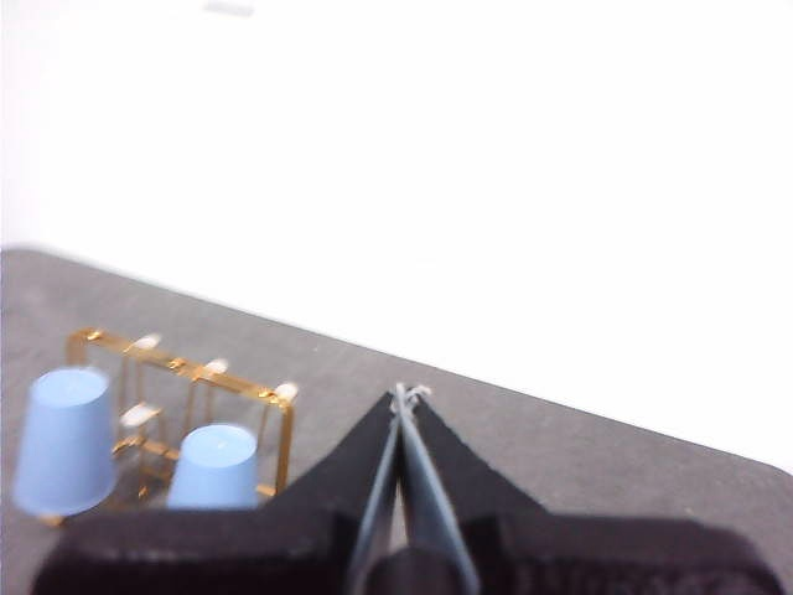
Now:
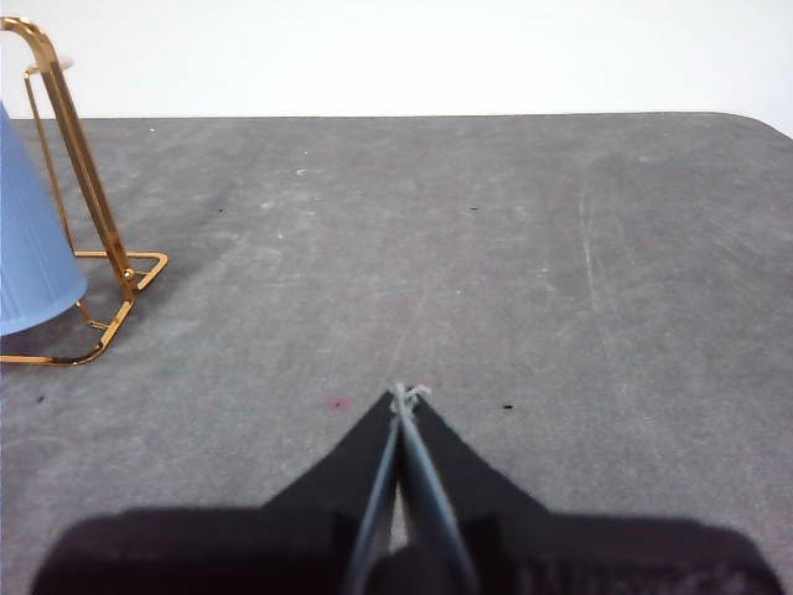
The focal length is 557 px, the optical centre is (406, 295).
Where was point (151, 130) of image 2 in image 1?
[318, 349]
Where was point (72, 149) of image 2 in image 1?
[284, 460]
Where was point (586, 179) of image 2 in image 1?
hidden
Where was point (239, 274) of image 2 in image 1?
hidden
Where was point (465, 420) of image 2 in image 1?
out of view
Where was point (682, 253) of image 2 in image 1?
out of view
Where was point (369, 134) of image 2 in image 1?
[477, 402]
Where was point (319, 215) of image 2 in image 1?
hidden
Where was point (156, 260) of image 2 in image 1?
hidden
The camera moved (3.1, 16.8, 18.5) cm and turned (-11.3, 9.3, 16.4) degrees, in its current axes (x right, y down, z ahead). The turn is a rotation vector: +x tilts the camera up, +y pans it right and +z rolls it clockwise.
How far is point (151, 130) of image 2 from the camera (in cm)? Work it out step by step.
Same point in image 1: (318, 349)
Lens distortion: small
With the camera's turn undone = (318, 349) rotated by (11.3, -9.3, -16.4) degrees = (227, 277)
Parallax in y = 277 - 130 = 147 px
Pixels from centre = 277 - 295 = -18 px
Depth = (focal length × move down - pixels from centre × move ahead) / parallax = (557 × 16.8 - (-18) × 18.5) / 147 = (9357.6 - (-333)) / 147 = 9690.6 / 147 = 65.9 cm
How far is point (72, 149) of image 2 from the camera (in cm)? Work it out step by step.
Same point in image 1: (284, 460)
Lens distortion: small
With the camera's turn undone = (284, 460) rotated by (11.3, -9.3, -16.4) degrees = (231, 391)
Parallax in y = 391 - 149 = 242 px
Pixels from centre = 391 - 295 = 96 px
Depth = (focal length × move down - pixels from centre × move ahead) / parallax = (557 × 16.8 - 96 × 18.5) / 242 = (9357.6 - 1776) / 242 = 7581.6 / 242 = 31.3 cm
